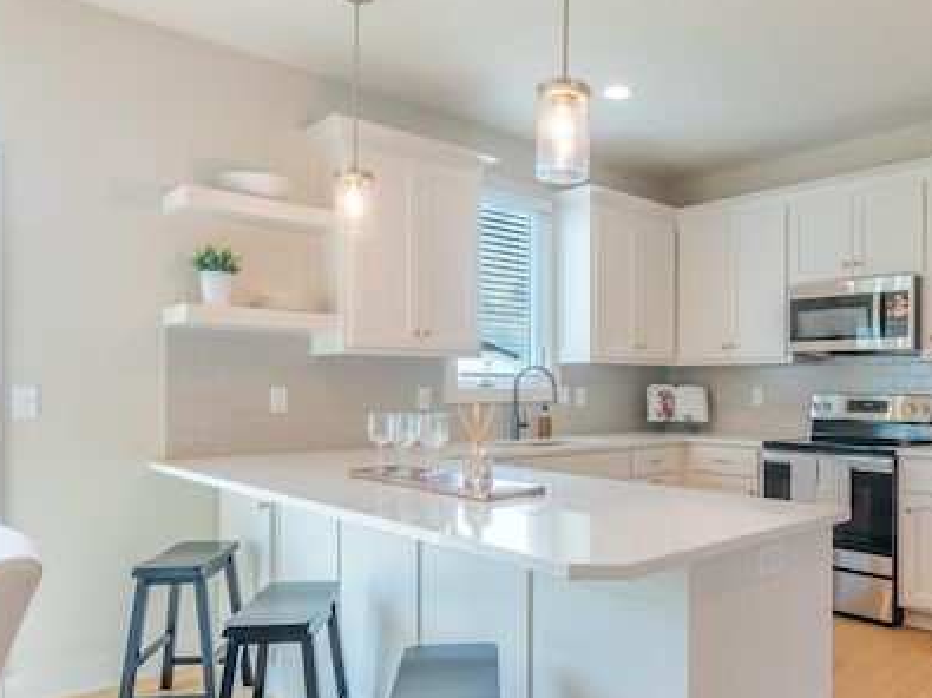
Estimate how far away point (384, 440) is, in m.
2.63
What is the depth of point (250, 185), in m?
3.23
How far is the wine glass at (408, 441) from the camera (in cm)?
263.3
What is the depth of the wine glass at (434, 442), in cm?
261.1
